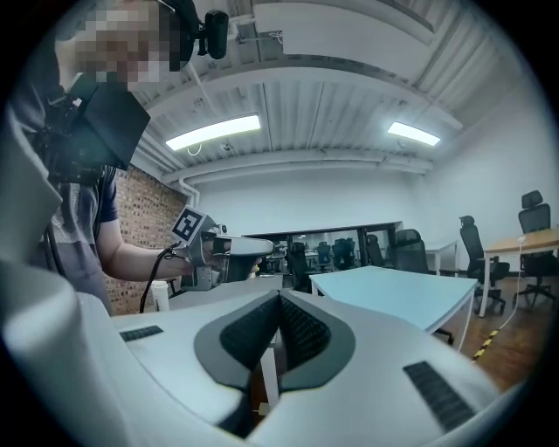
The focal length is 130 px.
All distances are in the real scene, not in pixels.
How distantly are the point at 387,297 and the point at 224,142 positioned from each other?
2212mm

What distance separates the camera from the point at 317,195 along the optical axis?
2458 millimetres

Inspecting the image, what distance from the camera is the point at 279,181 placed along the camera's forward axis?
2.552 m

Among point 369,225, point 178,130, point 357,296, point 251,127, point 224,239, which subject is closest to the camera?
point 224,239

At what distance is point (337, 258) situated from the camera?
8.262 feet

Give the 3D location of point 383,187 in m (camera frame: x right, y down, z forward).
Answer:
(2.303, -0.780, 2.428)

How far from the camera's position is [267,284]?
120.8 cm

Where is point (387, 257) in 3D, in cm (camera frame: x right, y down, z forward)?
(243.9, 81.4, 245.2)

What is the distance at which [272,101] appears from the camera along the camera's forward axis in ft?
4.485

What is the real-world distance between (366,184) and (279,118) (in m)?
2.153

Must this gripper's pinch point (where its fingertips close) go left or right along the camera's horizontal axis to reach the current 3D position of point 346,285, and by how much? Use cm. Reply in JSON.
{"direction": "right", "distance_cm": 52.7}

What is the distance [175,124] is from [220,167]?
3.218ft

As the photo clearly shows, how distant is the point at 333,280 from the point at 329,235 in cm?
159.8

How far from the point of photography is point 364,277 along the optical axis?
1.040 metres

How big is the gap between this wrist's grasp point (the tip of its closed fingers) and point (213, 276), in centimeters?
15.6

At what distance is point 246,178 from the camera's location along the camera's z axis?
102.31 inches

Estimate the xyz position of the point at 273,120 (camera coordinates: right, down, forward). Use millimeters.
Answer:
(-96, -1529, 1691)

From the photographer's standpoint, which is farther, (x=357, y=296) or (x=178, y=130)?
(x=178, y=130)

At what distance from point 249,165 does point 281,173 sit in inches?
33.45

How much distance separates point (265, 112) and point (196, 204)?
79.58 inches

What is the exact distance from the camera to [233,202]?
2521 mm

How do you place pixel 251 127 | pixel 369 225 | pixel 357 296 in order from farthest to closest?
pixel 369 225, pixel 251 127, pixel 357 296

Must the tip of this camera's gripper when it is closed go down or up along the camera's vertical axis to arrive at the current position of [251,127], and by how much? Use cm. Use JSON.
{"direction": "up", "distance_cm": 105.2}

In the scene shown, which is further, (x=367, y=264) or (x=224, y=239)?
(x=367, y=264)

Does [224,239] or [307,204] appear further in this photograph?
[307,204]

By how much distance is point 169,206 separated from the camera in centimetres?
207.6

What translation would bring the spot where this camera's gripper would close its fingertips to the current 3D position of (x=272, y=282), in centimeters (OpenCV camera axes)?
(-7.6, 55.9, 115.9)
